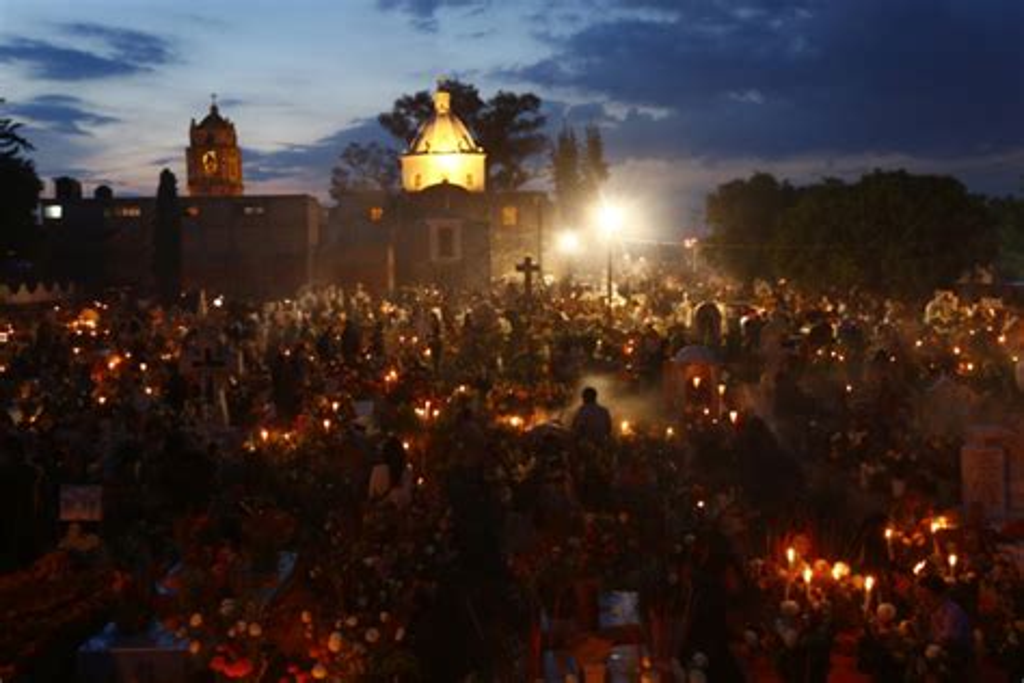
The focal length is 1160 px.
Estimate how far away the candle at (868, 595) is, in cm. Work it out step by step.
Opposite edges: (869, 574), (866, 612)
Actual span ≈ 27.9 cm
Apparent span = √((869 - 866)² + (612 - 574)²) = 38 px
Distance = focal length × actual span / apparent span = 1160 × 27.9 / 38 = 851.7 cm
